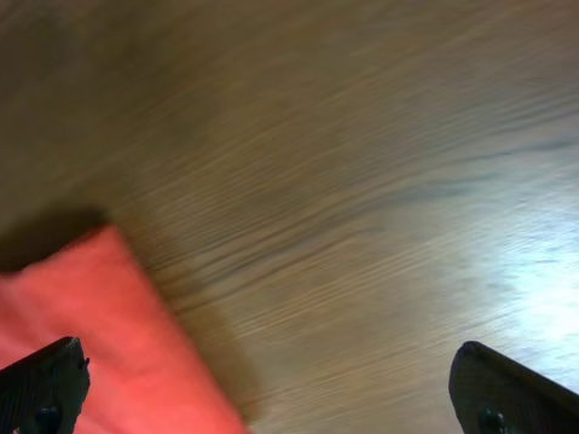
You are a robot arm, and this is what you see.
L/R of the fabric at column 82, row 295 w.r.t. gripper: Left.
end effector approach offset of the fabric: 11.5 cm.
